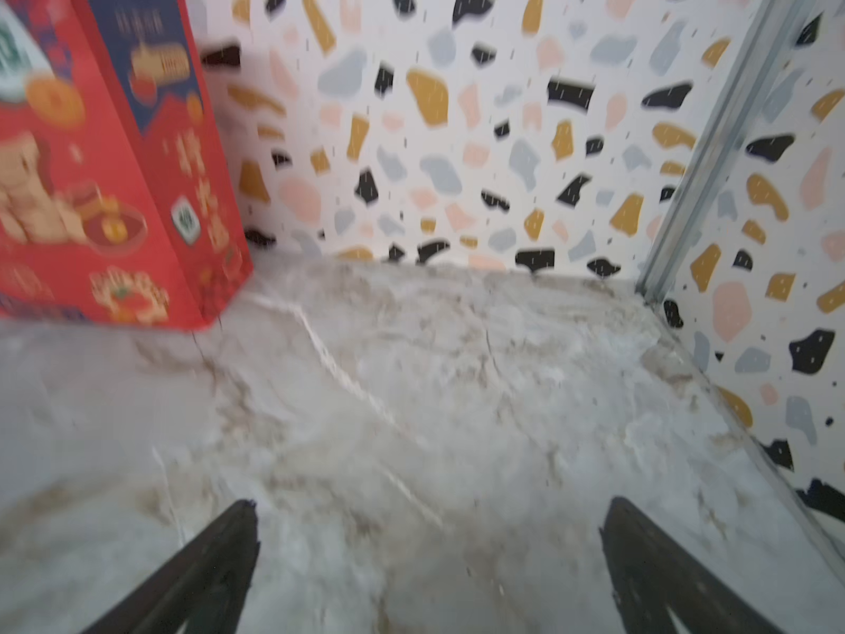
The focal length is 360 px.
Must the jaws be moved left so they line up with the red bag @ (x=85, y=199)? Yes.
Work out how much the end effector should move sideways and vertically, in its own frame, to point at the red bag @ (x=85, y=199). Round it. 26 centimeters left / 4 centimeters up.
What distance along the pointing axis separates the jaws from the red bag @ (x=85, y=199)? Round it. Around 21 centimeters.
